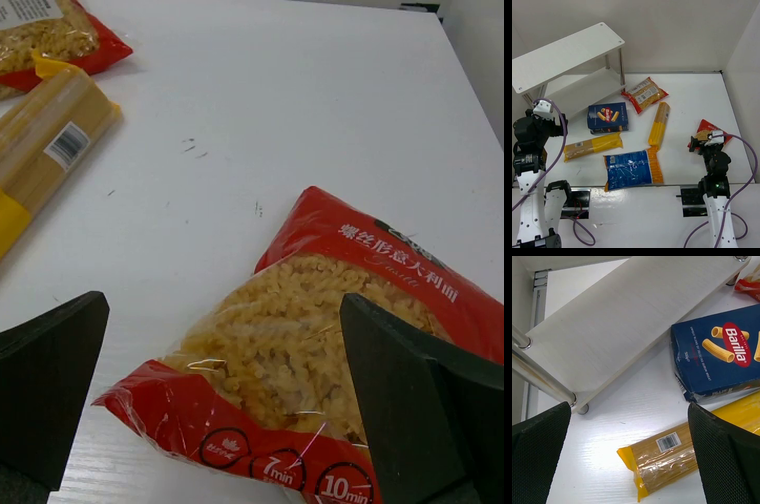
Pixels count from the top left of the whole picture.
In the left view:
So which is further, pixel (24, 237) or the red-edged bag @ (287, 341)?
It would be pixel (24, 237).
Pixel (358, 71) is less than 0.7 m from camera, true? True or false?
True
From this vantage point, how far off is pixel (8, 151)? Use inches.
It's 11.1 in away.
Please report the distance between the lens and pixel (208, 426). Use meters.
Its depth is about 0.178 m.
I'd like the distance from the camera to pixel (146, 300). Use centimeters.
That's 27.4 cm.
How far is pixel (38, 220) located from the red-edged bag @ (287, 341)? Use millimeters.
Looks like 212 mm.
